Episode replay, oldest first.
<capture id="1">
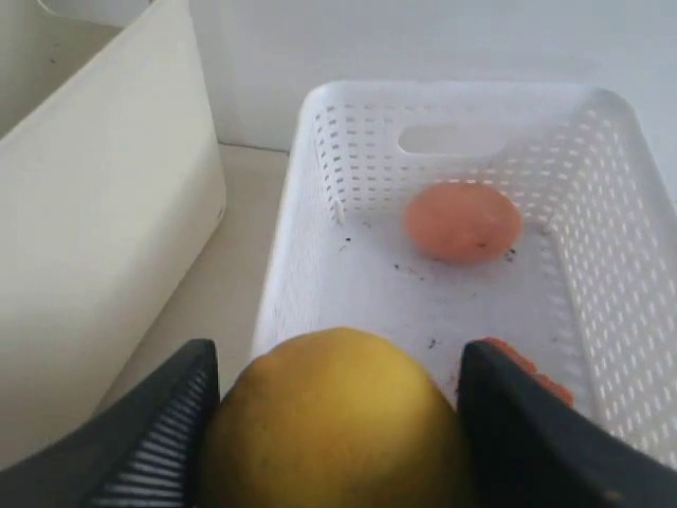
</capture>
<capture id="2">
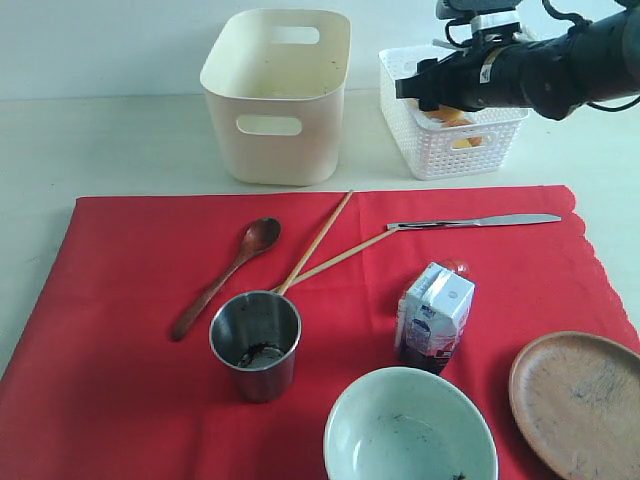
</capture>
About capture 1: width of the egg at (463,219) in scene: 61 mm
